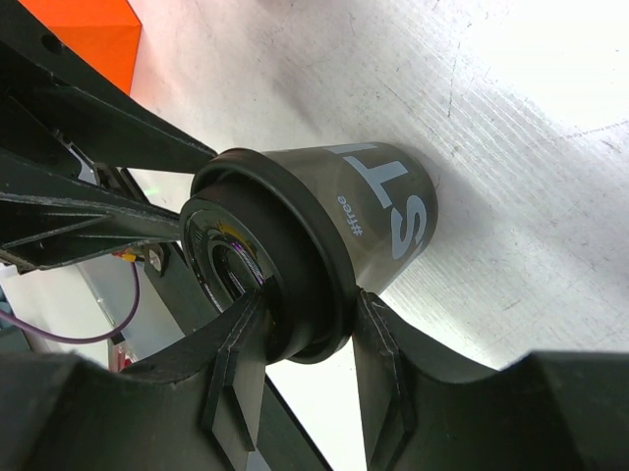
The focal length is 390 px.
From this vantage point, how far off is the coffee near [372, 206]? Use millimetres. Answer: approx. 150 millimeters
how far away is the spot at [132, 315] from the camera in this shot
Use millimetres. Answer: approx. 542 millimeters
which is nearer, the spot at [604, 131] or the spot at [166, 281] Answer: the spot at [604, 131]
